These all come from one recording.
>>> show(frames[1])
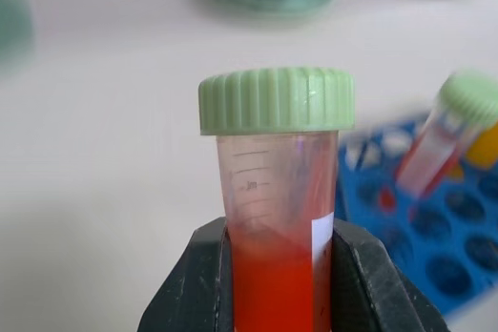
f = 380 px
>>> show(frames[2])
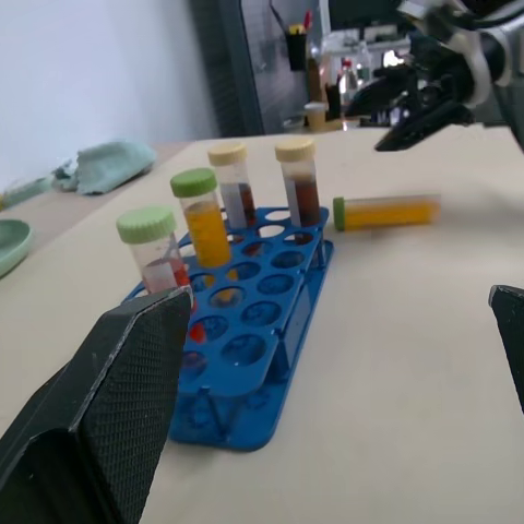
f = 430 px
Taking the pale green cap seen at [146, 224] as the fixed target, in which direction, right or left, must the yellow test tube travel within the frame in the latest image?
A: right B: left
B
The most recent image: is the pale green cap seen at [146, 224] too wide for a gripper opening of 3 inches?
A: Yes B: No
B
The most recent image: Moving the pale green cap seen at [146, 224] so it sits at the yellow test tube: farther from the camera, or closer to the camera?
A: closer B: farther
B
